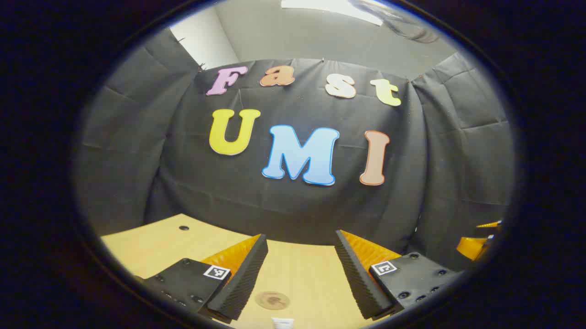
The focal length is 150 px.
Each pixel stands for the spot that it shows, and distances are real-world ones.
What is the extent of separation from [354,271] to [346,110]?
0.831 m

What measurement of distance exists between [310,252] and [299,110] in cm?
86.0

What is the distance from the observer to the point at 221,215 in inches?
27.97

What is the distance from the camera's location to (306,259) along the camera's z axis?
560 millimetres

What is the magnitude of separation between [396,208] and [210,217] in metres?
1.025

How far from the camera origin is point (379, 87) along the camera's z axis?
0.656 metres

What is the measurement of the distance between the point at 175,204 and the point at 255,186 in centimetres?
62.8

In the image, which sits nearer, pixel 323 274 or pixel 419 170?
pixel 323 274

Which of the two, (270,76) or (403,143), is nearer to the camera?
(403,143)

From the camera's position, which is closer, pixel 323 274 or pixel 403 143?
pixel 323 274

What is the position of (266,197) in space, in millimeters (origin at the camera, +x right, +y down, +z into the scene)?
(-136, 174, 718)

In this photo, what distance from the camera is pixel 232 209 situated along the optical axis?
2.342 feet

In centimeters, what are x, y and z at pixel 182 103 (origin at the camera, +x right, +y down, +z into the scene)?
(-85.7, -56.5, 78.6)

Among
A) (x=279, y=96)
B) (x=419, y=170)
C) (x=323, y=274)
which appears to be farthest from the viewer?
(x=279, y=96)

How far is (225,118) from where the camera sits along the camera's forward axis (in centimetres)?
76.1

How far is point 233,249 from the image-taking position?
0.307ft

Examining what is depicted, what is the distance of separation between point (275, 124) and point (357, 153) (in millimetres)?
458

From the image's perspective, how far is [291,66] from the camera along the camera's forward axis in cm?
76.4

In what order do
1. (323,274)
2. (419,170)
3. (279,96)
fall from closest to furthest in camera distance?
(323,274), (419,170), (279,96)

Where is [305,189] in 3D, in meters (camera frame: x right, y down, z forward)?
(0.060, 0.127, 0.718)

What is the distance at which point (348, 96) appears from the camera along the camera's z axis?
2.310ft

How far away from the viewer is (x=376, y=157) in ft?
2.123

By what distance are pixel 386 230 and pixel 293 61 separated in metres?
1.344
